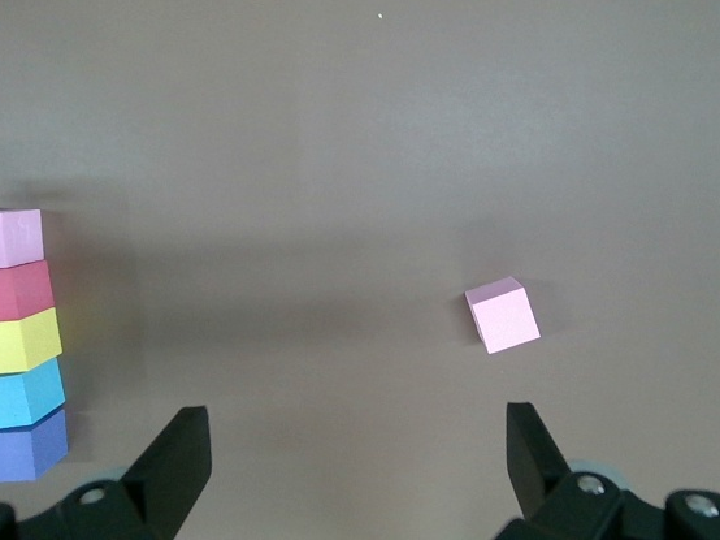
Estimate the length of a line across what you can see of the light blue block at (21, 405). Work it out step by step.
True span ≈ 5.9 cm
Edge pixels: (14, 375), (27, 424)
Span in pixels = √((27 - 14)² + (424 - 375)²) = 51 px
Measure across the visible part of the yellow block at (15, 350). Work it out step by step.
True span ≈ 5.8 cm
Edge pixels: (10, 322), (20, 372)
Span in pixels = √((20 - 10)² + (372 - 322)²) = 51 px
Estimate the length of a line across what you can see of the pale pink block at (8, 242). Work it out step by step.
True span ≈ 6.0 cm
Edge pixels: (8, 211), (8, 266)
Span in pixels = 266 - 211 = 55 px
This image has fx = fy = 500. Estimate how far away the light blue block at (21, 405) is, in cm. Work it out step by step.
Depth = focal length · true span / span in pixels = 500 · 5.9 / 51 = 57.8 cm
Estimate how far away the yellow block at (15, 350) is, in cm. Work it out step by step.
Depth = focal length · true span / span in pixels = 500 · 5.8 / 51 = 56.9 cm
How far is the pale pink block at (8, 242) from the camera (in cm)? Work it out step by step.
Depth = focal length · true span / span in pixels = 500 · 6.0 / 55 = 54.5 cm
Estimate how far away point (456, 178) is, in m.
0.599
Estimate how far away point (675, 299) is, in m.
0.610
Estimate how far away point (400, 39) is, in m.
0.583
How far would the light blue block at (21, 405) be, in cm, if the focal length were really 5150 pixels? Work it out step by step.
Depth = focal length · true span / span in pixels = 5150 · 5.9 / 51 = 595.8 cm
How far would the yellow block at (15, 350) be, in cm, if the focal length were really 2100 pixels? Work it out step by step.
Depth = focal length · true span / span in pixels = 2100 · 5.8 / 51 = 238.8 cm
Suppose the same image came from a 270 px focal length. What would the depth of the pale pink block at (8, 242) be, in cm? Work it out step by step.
Depth = focal length · true span / span in pixels = 270 · 6.0 / 55 = 29.5 cm
